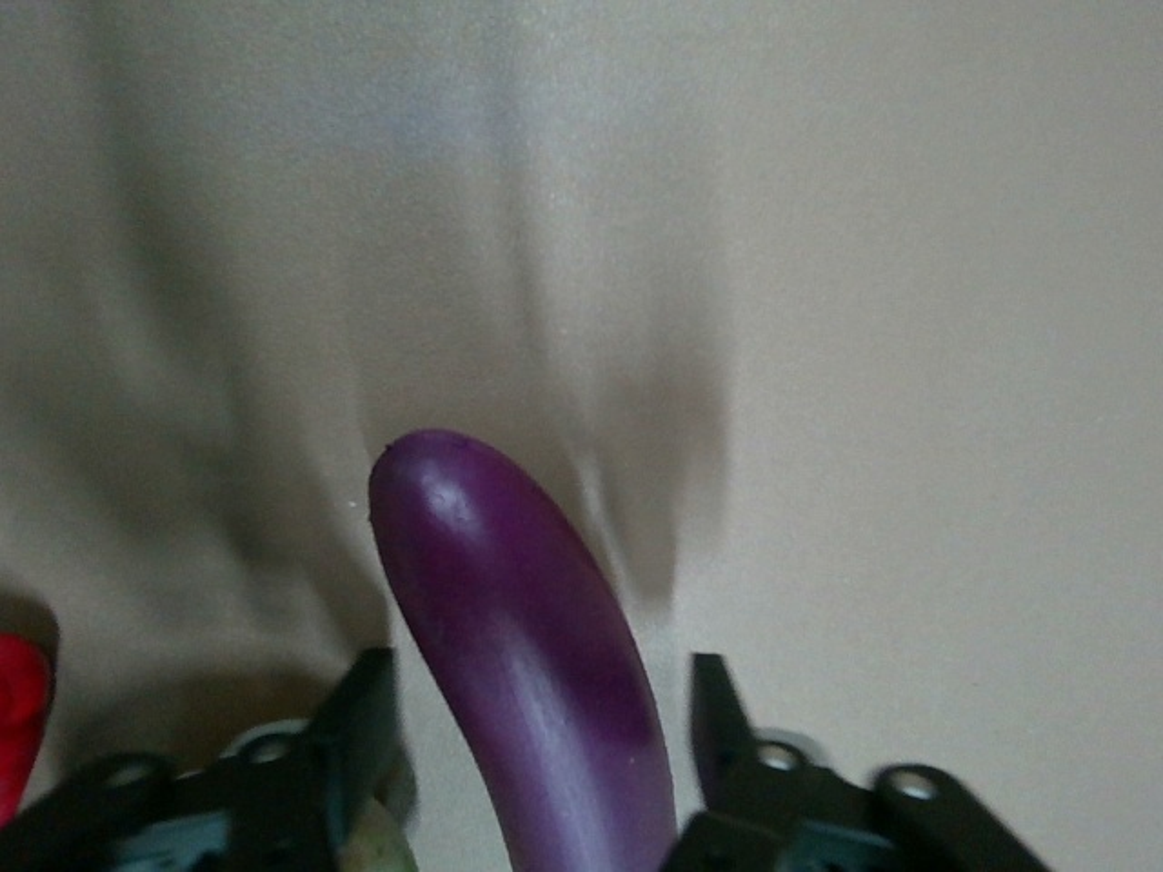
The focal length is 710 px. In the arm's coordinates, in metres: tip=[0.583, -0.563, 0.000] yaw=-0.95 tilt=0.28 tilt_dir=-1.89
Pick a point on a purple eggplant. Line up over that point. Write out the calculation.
Purple eggplant: pixel (515, 618)
Where the gripper would land: (542, 710)
Gap right in the image ≈ -0.006 m
Gap up in the image ≈ 0.040 m
Image right, in the arm's axes = (cos(yaw), sin(yaw)) = (cos(-0.95), sin(-0.95)) = (0.582, -0.813)
Image up, in the arm's axes = (-sin(yaw), cos(yaw)) = (0.813, 0.582)
Move = gap right × image right + gap up × image up = -0.006 × (0.582, -0.813) + 0.040 × (0.813, 0.582) = (0.029, 0.028) m
Goal = tip + move = (0.583, -0.563) + (0.029, 0.028) = (0.612, -0.535) m
Distance to move = √(0.029² + 0.028²) = 0.040 m
Lined up before moving (within 0.02 m)? 0.040 ≥ 0.02, so no
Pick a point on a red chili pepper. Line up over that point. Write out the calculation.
Red chili pepper: pixel (33, 667)
Where the gripper would land: (542, 710)
Gap right in the image ≈ -0.101 m
Gap up in the image ≈ 0.028 m
Image right, in the arm's axes = (cos(yaw), sin(yaw)) = (cos(-0.95), sin(-0.95)) = (0.582, -0.813)
Image up, in the arm's axes = (-sin(yaw), cos(yaw)) = (0.813, 0.582)
Move = gap right × image right + gap up × image up = -0.101 × (0.582, -0.813) + 0.028 × (0.813, 0.582) = (-0.036, 0.098) m
Goal = tip + move = (0.583, -0.563) + (-0.036, 0.098) = (0.547, -0.465) m
Distance to move = √((-0.036)² + 0.098²) = 0.104 m
Lined up before moving (within 0.02 m)? 0.104 ≥ 0.02, so no
